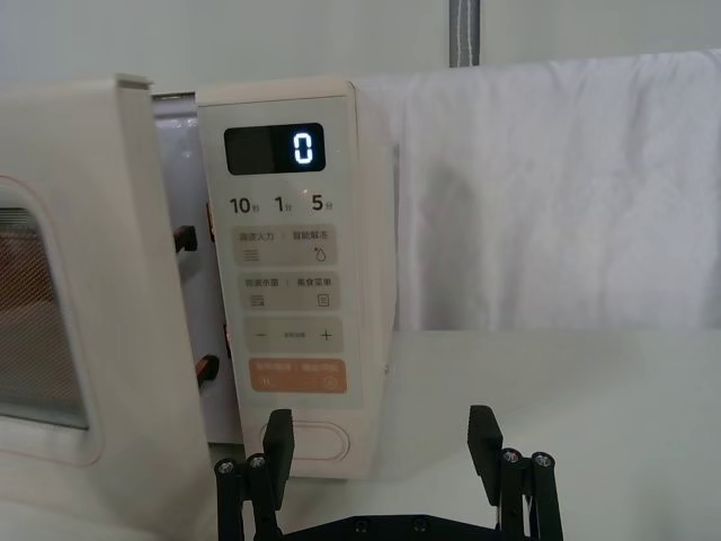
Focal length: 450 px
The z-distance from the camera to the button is 27.4 centimeters.
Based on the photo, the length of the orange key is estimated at 5.7 centimeters.
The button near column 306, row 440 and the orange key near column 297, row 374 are 4.6 centimeters apart.
